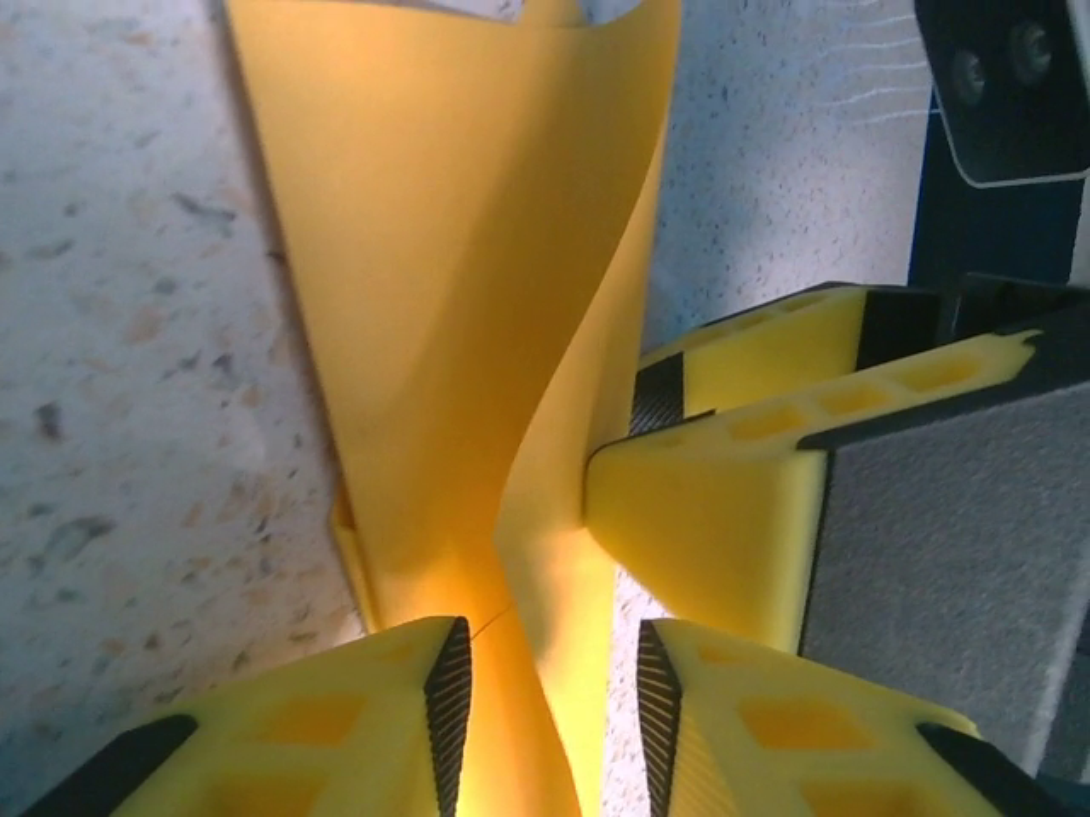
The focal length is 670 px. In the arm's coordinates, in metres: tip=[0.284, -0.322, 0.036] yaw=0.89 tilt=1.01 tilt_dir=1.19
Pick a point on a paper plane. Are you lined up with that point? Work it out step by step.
Paper plane: at (443, 256)
Going straight down, the gripper lands at: (428, 602)
Error right in the picture: about 0.005 m
Error up in the picture: about 0.054 m
Picture right, in the arm's axes = (cos(yaw), sin(yaw)) = (cos(0.89), sin(0.89)) = (0.629, 0.777)
Picture up, in the arm's axes = (-sin(yaw), cos(yaw)) = (-0.777, 0.629)
Move = error right * picture right + error up * picture up = 0.005 * (0.629, 0.777) + 0.054 * (-0.777, 0.629) = (-0.039, 0.038) m
Goal = tip + move = (0.284, -0.322) + (-0.039, 0.038) = (0.245, -0.284) m
Length of the move = sqrt((-0.039)^2 + 0.038^2) = 0.054 m
Lined up (within 0.02 m)? 0.054 >= 0.02, so no
